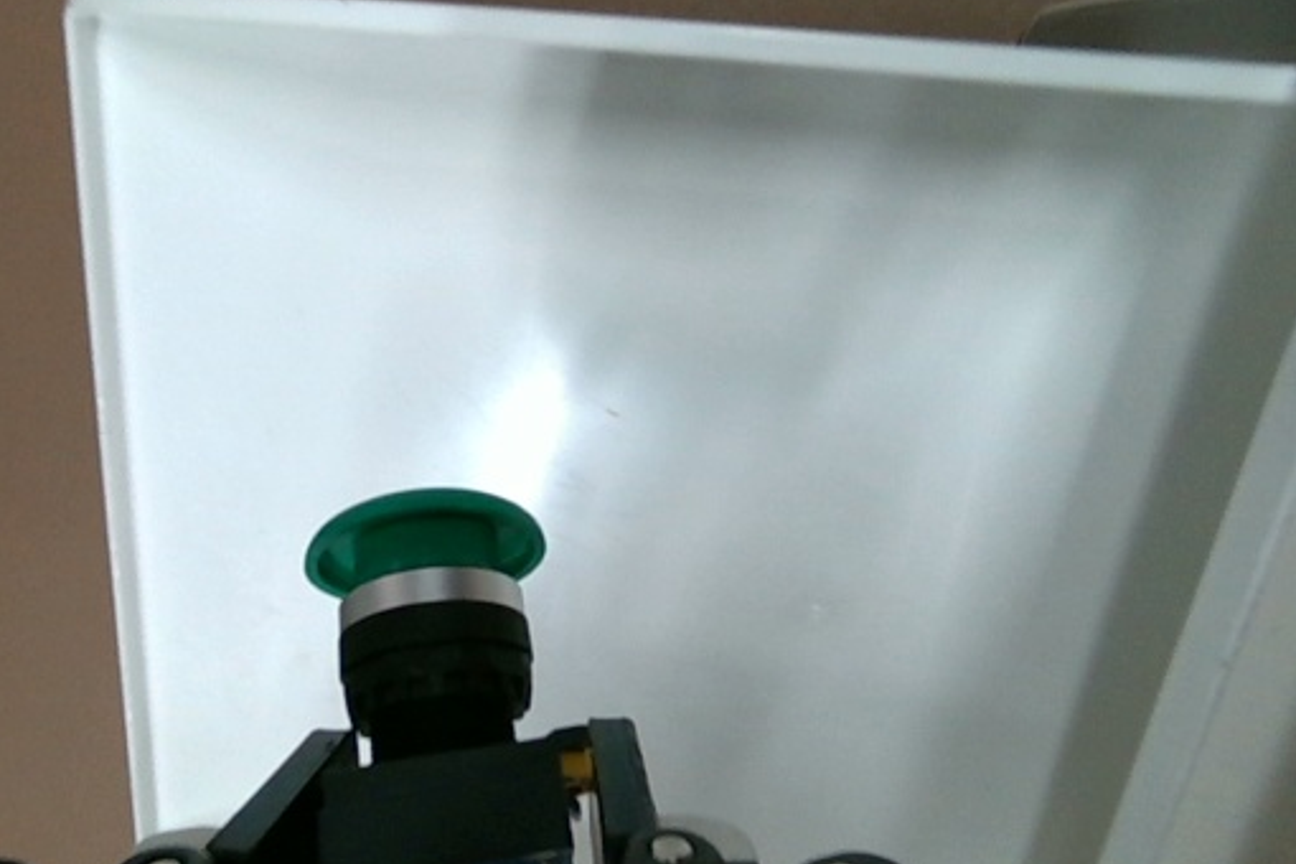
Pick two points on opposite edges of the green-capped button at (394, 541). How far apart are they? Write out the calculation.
Real span ~ 3.8 cm
Edges: (309, 550), (539, 526)
Span in the image = sqrt((539 - 309)**2 + (550 - 526)**2) = 231 px
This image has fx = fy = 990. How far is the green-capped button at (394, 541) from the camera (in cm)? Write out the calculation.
Distance from the camera = focal length * real span / span in the image = 990 * 3.8 / 231 = 16.3 cm
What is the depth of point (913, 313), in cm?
23.3
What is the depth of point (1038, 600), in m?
0.249
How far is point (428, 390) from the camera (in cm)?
25.9
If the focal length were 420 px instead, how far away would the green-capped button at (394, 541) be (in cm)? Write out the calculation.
Distance from the camera = focal length * real span / span in the image = 420 * 3.8 / 231 = 6.9 cm
